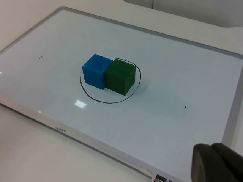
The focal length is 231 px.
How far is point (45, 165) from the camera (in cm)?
40.4
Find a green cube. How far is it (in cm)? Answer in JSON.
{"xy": [121, 77], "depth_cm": 46.8}
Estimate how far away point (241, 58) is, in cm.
57.8
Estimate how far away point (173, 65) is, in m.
0.564
